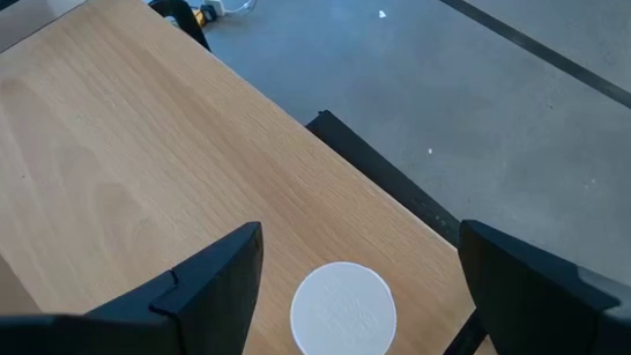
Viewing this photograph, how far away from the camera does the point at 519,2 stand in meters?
1.691

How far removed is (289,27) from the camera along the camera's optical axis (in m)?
1.679

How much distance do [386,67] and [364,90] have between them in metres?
0.155

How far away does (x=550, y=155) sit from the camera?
4.471ft

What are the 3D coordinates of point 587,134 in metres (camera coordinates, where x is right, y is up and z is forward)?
(1.053, 0.165, 1.393)

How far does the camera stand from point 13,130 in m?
0.283

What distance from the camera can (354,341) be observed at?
0.502ft

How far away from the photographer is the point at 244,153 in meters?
0.268

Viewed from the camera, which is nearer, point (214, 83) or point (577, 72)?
point (214, 83)

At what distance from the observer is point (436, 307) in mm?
221

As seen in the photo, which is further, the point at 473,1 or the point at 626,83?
the point at 473,1

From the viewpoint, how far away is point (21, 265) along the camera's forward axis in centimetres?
24.3

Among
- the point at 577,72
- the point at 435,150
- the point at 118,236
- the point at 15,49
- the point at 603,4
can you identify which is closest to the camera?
the point at 118,236

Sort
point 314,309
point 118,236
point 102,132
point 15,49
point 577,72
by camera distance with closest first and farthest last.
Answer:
point 314,309 < point 118,236 < point 102,132 < point 15,49 < point 577,72

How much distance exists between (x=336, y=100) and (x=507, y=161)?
69.3 cm

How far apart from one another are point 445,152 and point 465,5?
795 millimetres

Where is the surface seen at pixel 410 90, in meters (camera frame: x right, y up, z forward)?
(0.390, 0.354, 1.510)

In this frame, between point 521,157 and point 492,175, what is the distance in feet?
0.461

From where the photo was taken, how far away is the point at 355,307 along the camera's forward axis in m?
0.159

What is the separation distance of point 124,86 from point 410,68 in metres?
1.430

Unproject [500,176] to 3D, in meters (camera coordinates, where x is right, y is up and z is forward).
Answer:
(0.677, 0.005, 1.337)

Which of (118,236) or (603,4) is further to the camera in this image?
(603,4)
